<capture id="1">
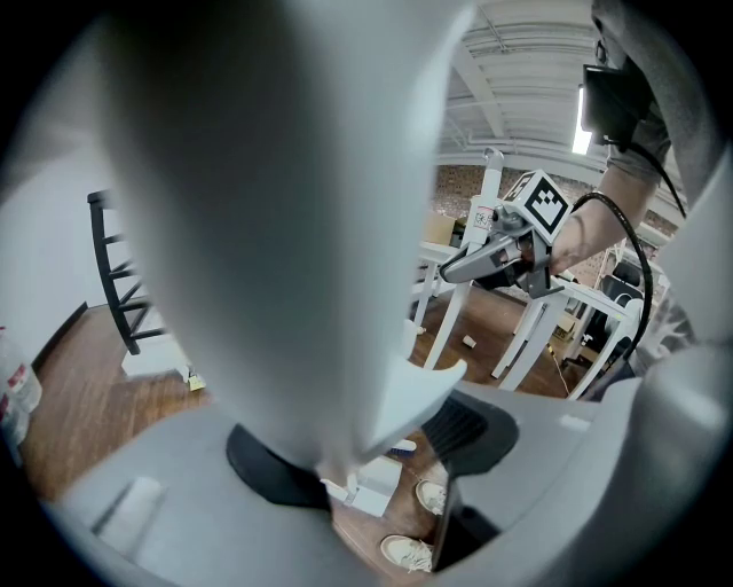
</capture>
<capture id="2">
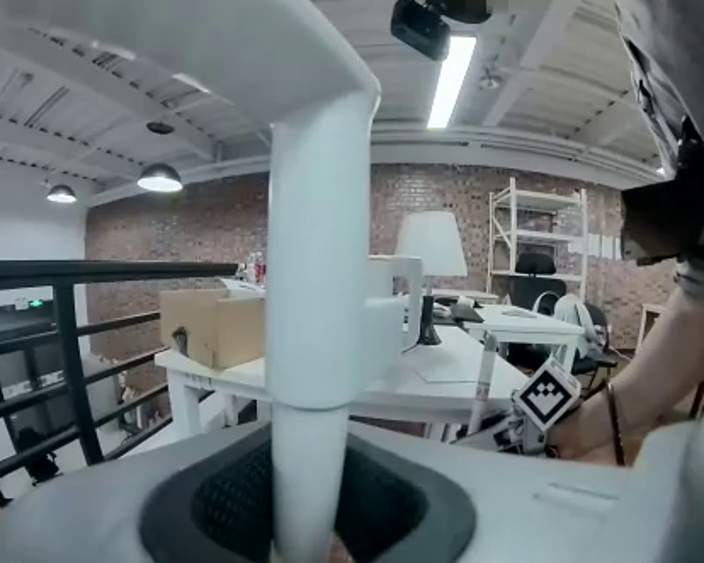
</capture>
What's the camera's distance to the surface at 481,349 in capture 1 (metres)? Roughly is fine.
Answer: 1.4 m
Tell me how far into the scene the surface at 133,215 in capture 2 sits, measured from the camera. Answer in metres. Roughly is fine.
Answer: 3.9 m
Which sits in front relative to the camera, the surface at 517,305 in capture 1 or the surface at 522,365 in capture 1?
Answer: the surface at 522,365 in capture 1
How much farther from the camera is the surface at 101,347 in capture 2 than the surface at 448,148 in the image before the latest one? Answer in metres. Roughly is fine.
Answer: 0.7 m
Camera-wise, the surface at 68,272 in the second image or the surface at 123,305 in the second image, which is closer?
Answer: the surface at 68,272 in the second image
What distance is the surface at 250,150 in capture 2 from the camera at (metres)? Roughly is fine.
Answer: 3.6 m
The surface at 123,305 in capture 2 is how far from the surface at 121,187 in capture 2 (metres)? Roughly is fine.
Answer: 2.4 m
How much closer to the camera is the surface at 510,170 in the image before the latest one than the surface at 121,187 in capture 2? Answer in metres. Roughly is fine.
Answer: 1.4 m
